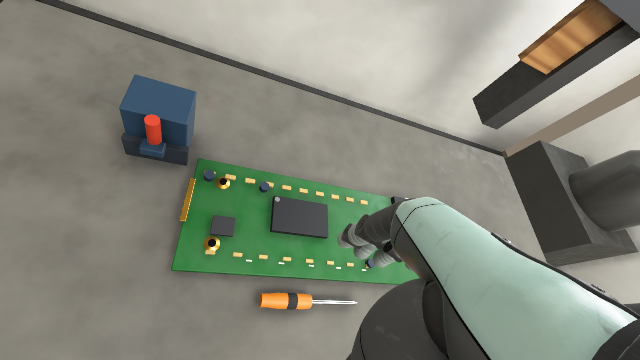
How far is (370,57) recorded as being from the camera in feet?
4.850

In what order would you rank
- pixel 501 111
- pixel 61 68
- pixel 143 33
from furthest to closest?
pixel 143 33 > pixel 501 111 > pixel 61 68

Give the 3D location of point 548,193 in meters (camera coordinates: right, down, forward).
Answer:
(1.234, 0.073, 1.473)

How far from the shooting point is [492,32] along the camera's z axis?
1.364 meters

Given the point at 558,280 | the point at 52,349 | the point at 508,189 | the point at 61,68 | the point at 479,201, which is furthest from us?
the point at 508,189

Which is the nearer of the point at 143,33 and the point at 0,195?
the point at 0,195

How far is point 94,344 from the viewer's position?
0.897 ft

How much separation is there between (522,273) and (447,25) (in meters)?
1.584

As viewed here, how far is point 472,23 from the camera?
132.2cm

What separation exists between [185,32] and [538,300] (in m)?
1.646

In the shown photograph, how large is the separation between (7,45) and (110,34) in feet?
0.404

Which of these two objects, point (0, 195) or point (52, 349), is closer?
point (52, 349)

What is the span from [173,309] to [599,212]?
1.843 metres

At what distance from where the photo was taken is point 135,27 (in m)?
1.310

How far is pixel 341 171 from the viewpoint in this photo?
0.515m

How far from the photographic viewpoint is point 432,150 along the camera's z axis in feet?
2.199

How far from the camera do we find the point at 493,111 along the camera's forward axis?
1200 millimetres

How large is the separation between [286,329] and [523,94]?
1254 mm

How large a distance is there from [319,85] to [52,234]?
4.955 ft

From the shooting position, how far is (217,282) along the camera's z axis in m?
0.344

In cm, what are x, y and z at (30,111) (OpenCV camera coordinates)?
(-36.5, -8.6, 34.4)

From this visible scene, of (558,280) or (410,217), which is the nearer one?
(558,280)

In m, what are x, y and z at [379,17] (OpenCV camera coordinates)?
(0.281, -0.769, 1.291)
